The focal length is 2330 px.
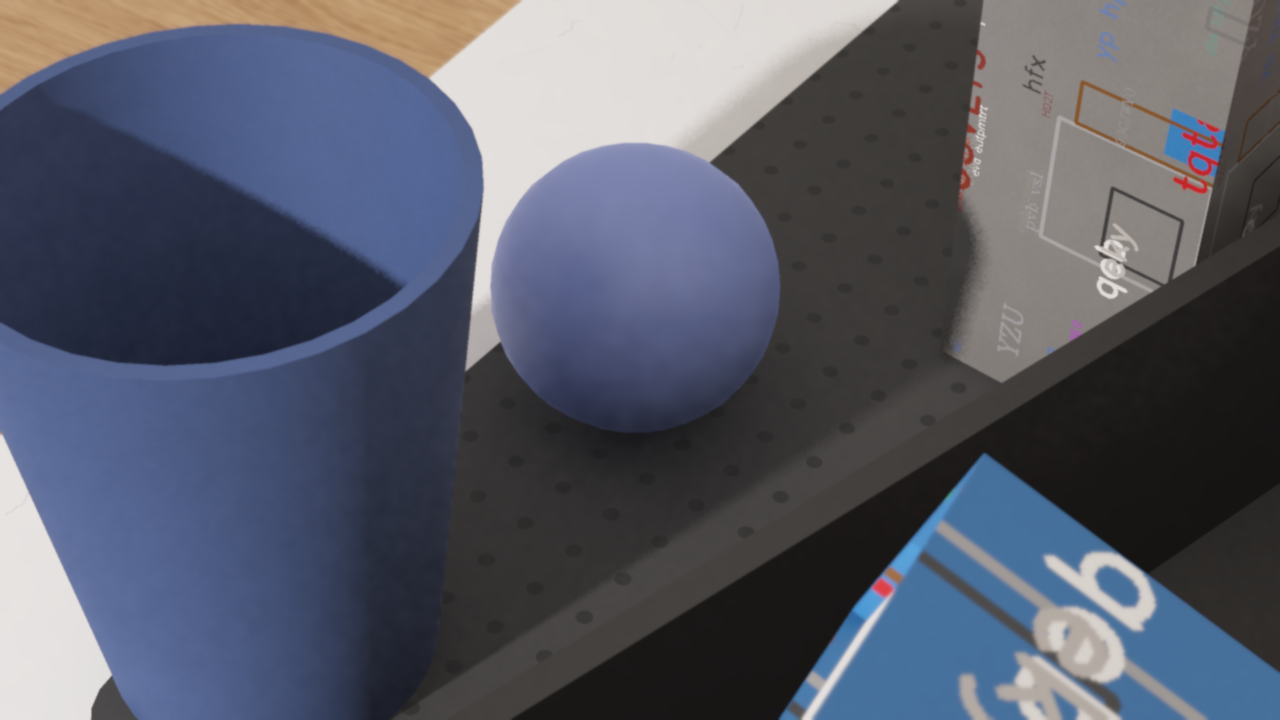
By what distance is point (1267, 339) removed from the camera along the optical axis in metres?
0.41

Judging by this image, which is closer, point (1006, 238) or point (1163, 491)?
point (1163, 491)

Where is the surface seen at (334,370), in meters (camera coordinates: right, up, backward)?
(-0.044, -0.002, -0.335)

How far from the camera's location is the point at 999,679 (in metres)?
0.23

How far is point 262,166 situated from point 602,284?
0.221 feet

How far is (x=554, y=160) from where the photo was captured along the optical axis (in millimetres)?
533

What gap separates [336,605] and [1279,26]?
0.19m

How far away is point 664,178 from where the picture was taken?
0.44 m

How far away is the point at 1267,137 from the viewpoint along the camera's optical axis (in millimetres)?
425

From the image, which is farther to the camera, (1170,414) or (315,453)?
(1170,414)

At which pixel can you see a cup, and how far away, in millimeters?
(276,461), 344 millimeters

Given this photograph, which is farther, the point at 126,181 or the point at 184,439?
the point at 126,181

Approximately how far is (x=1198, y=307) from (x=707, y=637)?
10.6cm

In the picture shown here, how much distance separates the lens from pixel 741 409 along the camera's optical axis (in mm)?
473

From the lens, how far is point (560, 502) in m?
0.45

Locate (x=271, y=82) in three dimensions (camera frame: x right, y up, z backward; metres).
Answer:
(-0.062, 0.047, -0.391)

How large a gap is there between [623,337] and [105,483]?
0.376 feet

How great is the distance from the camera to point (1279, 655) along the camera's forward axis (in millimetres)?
423
